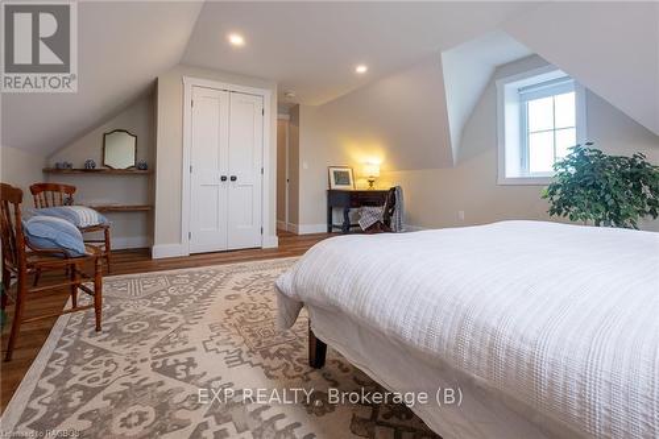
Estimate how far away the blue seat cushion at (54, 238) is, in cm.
166.0
